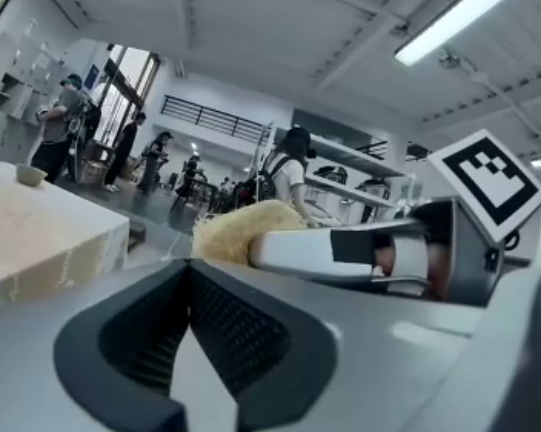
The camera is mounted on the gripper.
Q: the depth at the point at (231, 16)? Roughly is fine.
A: 199 centimeters
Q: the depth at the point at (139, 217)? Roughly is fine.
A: 285 centimeters
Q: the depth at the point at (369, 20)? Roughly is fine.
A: 180 centimeters
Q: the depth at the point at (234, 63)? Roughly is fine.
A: 270 centimeters
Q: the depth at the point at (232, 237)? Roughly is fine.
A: 17 centimeters
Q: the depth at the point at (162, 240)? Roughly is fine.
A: 293 centimeters
